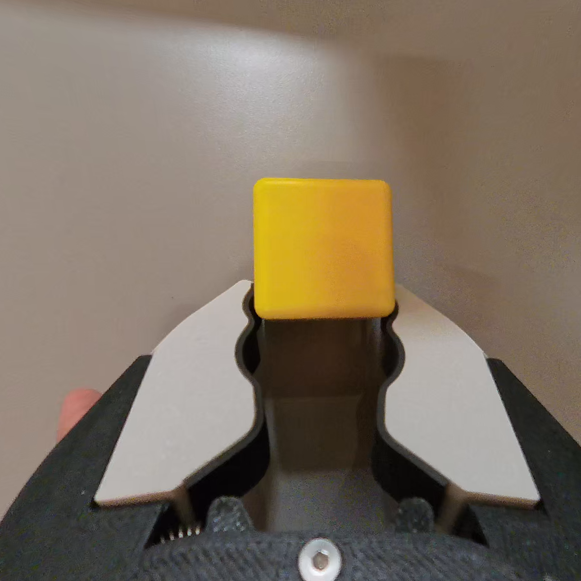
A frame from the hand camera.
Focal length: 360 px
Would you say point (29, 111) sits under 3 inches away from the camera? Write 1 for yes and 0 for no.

0

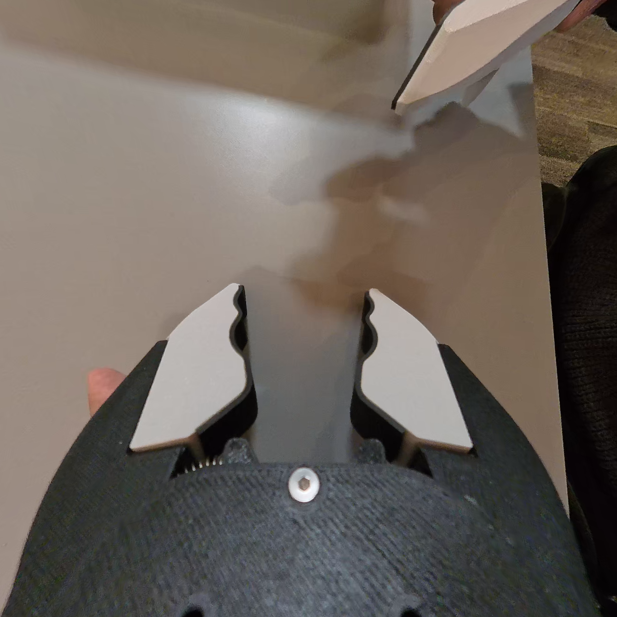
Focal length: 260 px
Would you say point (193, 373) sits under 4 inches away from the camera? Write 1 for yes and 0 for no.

1

